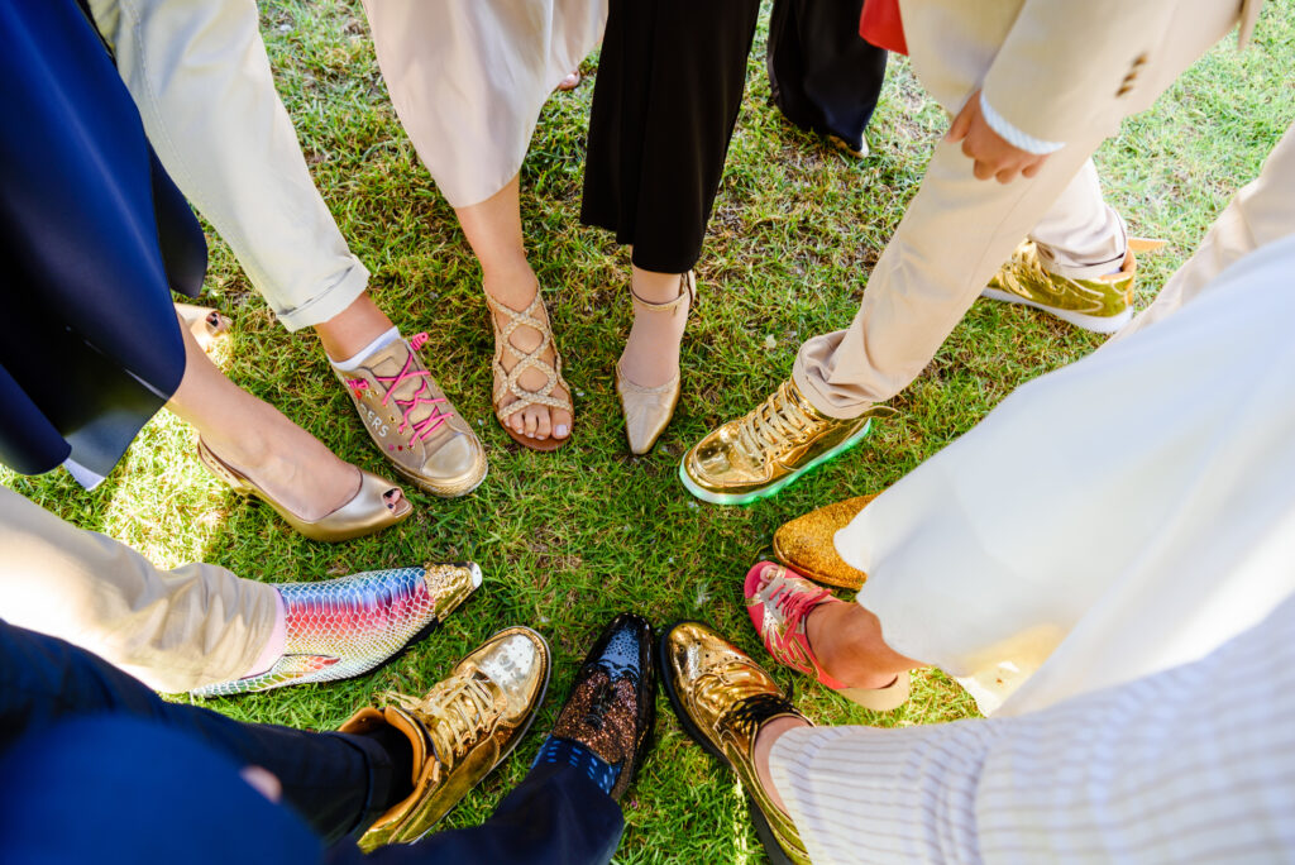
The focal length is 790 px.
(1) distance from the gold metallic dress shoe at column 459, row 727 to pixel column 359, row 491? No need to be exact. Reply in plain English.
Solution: Somewhere around 25 centimetres.
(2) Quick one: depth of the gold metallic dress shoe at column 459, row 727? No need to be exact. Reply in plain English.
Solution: Maybe 71 centimetres.
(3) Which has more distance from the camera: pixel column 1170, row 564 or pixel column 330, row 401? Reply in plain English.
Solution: The more distant is pixel column 330, row 401.
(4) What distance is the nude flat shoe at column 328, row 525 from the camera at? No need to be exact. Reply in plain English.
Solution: I'd estimate 78 centimetres.
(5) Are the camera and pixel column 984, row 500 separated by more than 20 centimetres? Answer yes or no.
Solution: yes
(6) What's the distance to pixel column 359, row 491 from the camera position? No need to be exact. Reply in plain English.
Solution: Estimated at 79 centimetres.
